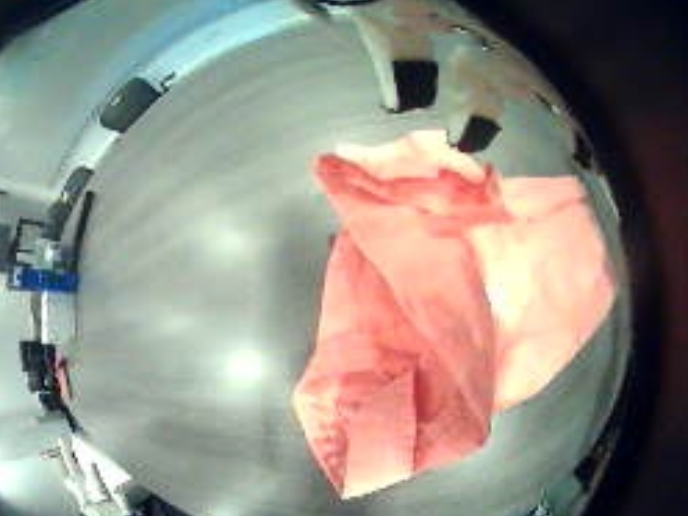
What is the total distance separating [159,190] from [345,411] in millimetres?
491

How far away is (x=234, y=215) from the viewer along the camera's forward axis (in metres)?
0.259

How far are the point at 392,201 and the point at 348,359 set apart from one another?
0.442 feet

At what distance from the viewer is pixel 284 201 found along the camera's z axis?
0.254 meters

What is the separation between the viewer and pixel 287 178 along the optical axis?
264 millimetres

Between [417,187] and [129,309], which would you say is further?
[129,309]

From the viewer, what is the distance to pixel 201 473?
146 mm

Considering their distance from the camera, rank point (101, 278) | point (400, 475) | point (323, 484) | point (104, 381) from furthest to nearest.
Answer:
point (101, 278) > point (104, 381) > point (323, 484) > point (400, 475)

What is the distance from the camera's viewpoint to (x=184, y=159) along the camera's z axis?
320 mm

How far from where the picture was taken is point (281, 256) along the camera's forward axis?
0.765 feet

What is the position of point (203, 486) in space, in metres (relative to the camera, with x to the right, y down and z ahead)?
(-0.186, 0.350, 0.136)

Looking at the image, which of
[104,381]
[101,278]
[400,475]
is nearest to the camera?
[400,475]

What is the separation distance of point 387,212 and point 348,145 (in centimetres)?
12.2

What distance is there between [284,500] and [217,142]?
0.569 m

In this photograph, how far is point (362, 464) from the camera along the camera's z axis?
86 mm

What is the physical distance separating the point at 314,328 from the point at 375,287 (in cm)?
7.4

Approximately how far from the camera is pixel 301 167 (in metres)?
0.266

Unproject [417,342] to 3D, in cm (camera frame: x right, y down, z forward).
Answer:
(7.0, 7.1, 18.1)

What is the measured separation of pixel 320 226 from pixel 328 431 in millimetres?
211

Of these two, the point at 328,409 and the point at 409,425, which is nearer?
the point at 409,425

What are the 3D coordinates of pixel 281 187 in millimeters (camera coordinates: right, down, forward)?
(-73, -93, 261)

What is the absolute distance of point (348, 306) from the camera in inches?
8.03

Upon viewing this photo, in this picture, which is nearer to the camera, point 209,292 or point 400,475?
point 400,475
